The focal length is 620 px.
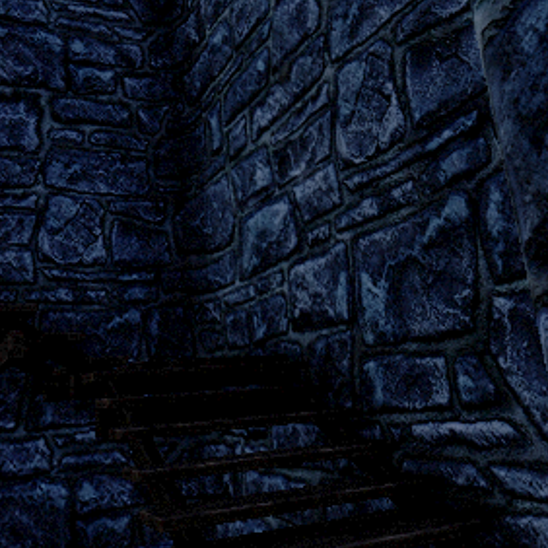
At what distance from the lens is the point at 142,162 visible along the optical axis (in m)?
7.33

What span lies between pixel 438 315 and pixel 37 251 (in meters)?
4.45

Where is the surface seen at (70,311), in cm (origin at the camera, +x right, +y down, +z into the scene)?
(-221, 39, 657)

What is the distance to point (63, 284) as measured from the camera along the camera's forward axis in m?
6.58

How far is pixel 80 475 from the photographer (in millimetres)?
6305

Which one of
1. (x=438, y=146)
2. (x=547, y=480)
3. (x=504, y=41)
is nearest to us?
(x=504, y=41)

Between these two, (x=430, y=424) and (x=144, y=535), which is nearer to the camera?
(x=430, y=424)

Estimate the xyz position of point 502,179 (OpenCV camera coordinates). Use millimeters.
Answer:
(1197, -516, 3429)

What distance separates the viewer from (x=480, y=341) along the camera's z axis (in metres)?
3.58

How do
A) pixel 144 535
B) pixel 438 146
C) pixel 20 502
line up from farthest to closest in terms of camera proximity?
1. pixel 144 535
2. pixel 20 502
3. pixel 438 146

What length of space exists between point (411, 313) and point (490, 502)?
1.13 m

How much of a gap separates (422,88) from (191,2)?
460cm

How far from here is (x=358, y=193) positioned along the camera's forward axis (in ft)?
14.8

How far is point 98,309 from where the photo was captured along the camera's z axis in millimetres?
6717

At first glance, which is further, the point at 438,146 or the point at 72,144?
the point at 72,144

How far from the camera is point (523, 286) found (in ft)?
10.9

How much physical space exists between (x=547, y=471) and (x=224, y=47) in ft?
16.8

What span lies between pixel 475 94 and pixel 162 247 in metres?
4.44

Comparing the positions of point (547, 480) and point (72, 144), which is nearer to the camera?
point (547, 480)

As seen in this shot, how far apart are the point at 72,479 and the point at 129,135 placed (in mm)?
3910

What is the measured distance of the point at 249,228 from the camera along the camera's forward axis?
19.8ft

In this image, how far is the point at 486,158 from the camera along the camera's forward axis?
11.5 ft

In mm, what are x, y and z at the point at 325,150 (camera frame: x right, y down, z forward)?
(385, -982, 4884)
